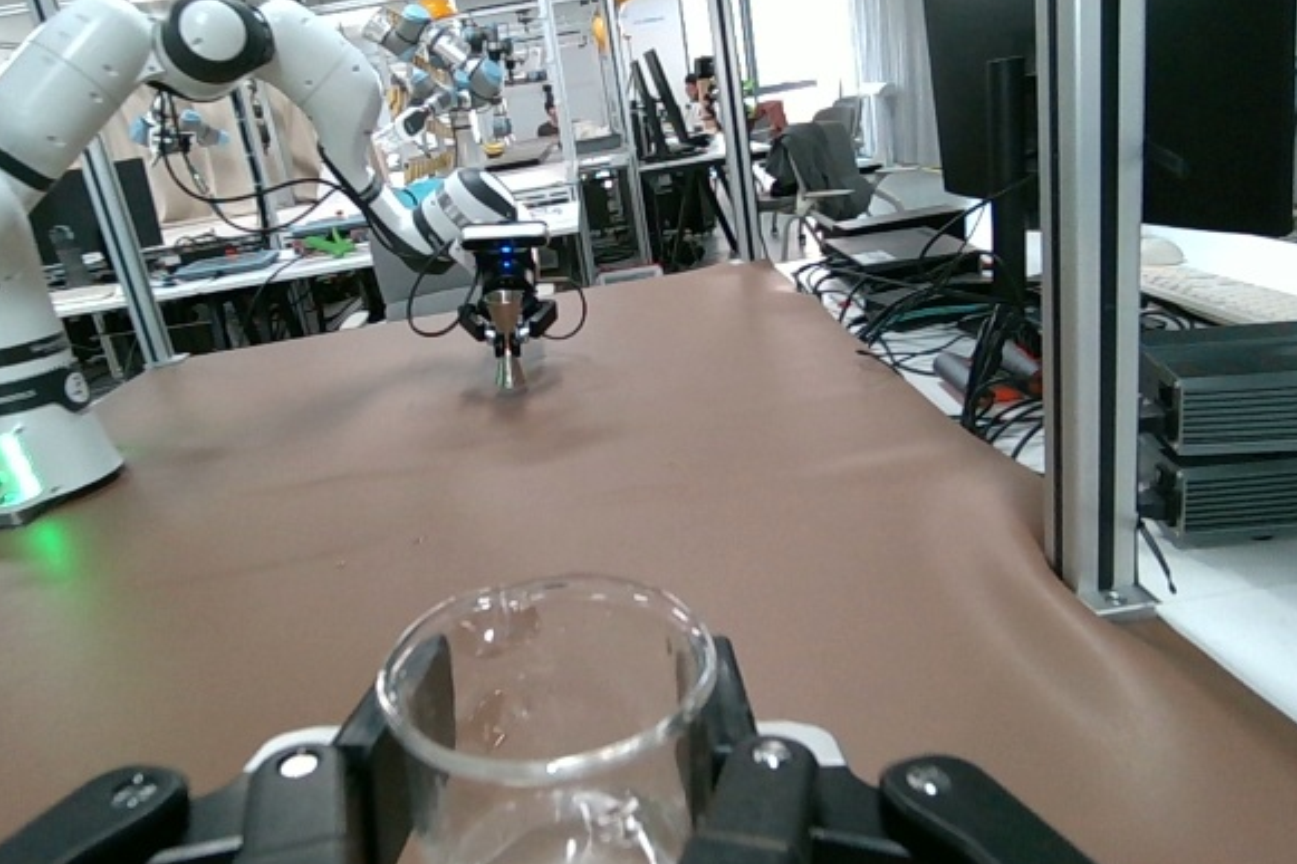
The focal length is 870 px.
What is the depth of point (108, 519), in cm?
93.5
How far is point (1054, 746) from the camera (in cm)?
43.4
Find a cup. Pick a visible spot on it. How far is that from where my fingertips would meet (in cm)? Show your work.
Where the fingertips would meet: at (567, 675), depth ≈ 16.4 cm
Cup: at (487, 726), depth ≈ 15.2 cm
Ahead = object depth - fingertip depth = 15.2 - 16.4 = -1.2 cm
Right of the fingertips ≈ -1.3 cm
Down from the fingertips ≈ 0.5 cm
Distance = √(ahead² + right² + down²) = √((-1.2)² + (-1.3)² + 0.5²) = 1.8 cm
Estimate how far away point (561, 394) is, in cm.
110.2
